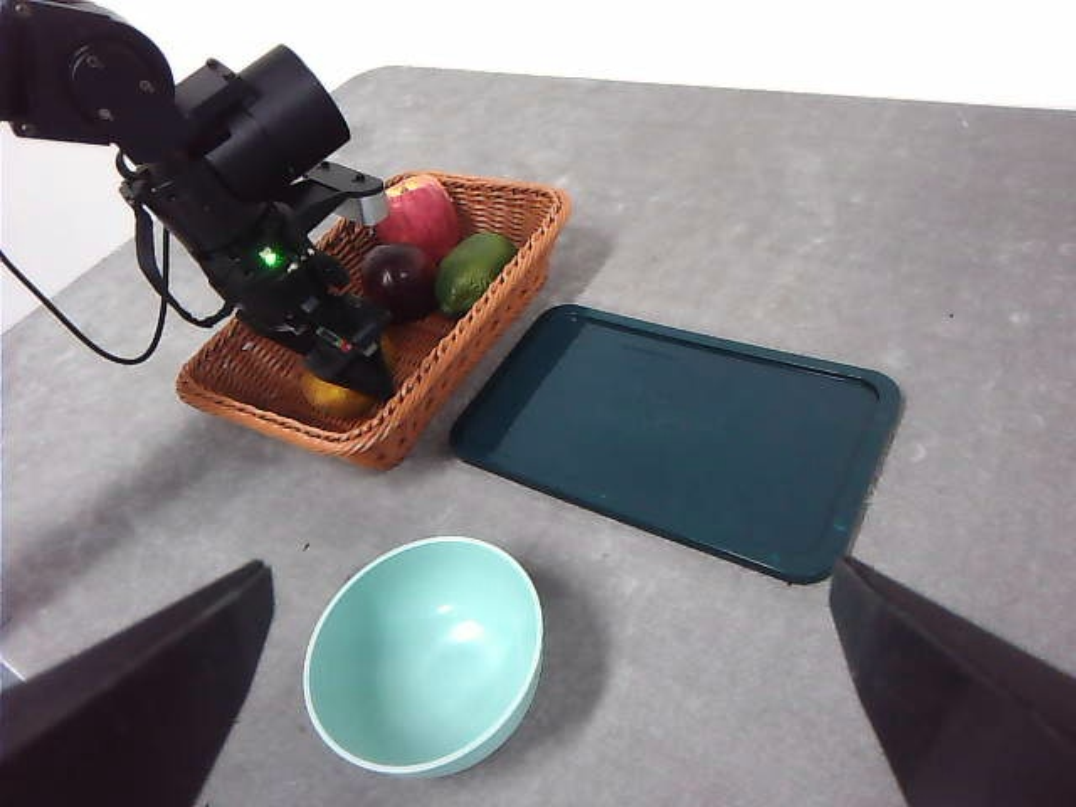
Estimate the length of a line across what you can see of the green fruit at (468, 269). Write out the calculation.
Real size ≈ 7.5 cm
Edge pixels: (438, 305), (499, 234)
Size in the image = √((499 − 438)² + (305 − 234)²) = 94 px
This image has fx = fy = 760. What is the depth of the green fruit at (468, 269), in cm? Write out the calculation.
Distance from the camera = focal length × real size / size in the image = 760 × 7.5 / 94 = 60.6 cm
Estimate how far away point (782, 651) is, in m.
0.386
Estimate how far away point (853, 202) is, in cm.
62.2
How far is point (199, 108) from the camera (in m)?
0.393
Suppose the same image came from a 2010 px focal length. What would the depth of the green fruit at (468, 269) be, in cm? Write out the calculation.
Distance from the camera = focal length × real size / size in the image = 2010 × 7.5 / 94 = 160.4 cm
